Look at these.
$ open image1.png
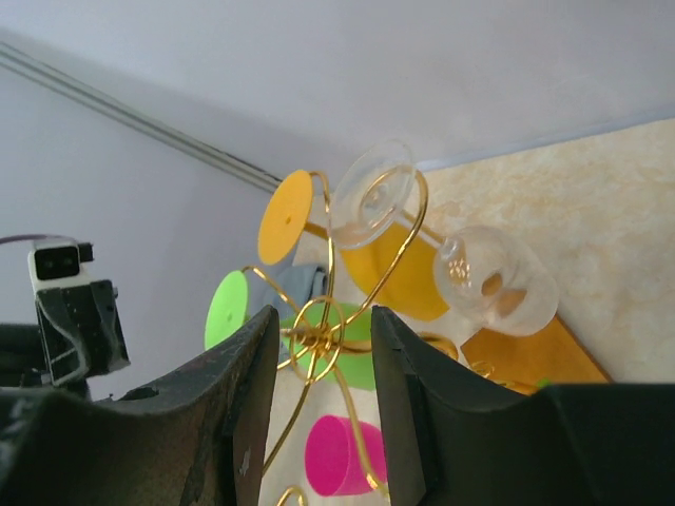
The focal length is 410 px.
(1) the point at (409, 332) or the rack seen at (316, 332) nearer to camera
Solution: the point at (409, 332)
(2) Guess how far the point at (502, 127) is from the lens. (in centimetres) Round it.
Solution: roughly 58 cm
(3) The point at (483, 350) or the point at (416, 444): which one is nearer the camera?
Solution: the point at (416, 444)
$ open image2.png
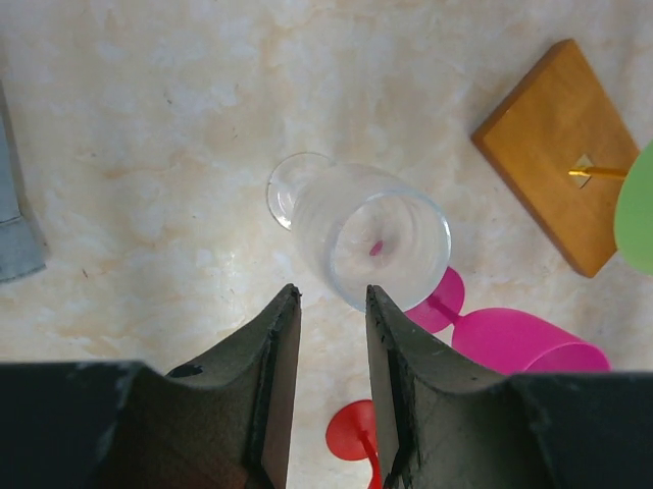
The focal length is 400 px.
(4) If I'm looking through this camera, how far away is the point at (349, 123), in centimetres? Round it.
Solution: roughly 33 cm
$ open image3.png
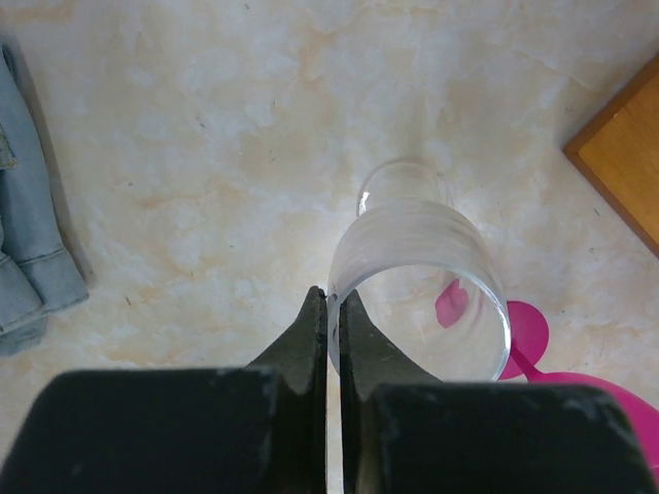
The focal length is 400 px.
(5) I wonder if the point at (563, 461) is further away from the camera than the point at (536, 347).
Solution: nope
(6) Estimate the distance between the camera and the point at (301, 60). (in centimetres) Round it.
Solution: roughly 26 cm
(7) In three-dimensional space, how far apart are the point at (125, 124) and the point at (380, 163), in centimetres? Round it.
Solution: roughly 18 cm
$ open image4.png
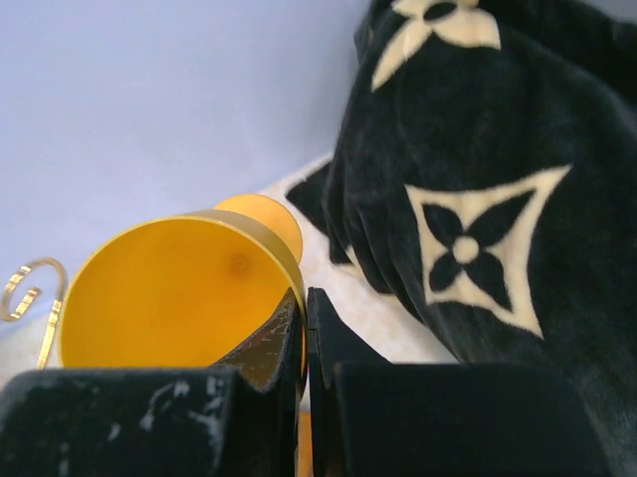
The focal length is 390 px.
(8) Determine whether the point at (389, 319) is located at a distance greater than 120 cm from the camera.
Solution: nope
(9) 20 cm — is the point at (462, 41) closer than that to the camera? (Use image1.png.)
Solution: nope
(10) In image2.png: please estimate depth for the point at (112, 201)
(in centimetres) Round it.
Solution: roughly 30 cm
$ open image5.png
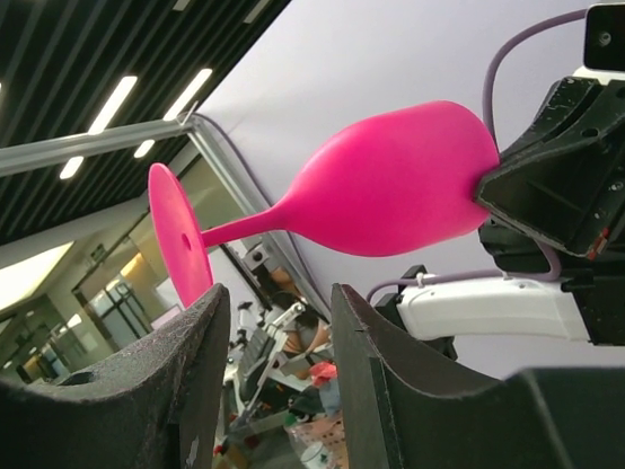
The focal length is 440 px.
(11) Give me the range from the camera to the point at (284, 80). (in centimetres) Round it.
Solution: roughly 87 cm
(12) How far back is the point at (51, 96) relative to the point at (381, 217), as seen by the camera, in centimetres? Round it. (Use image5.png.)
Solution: roughly 235 cm
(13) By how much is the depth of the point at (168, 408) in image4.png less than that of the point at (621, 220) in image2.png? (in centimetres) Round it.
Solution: 18 cm
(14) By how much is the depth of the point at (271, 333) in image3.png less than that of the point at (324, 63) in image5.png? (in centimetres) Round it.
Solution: 50 cm
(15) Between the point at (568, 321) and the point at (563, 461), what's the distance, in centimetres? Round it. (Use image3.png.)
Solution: roughly 35 cm
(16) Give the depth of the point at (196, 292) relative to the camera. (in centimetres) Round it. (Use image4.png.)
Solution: roughly 17 cm
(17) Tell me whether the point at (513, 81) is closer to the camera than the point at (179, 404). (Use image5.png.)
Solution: nope
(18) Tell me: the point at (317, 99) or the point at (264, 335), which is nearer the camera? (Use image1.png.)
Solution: the point at (264, 335)
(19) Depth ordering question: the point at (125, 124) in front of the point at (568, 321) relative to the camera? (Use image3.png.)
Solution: yep
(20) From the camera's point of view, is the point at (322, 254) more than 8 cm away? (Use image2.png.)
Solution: yep
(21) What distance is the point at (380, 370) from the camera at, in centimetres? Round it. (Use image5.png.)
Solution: roughly 8 cm
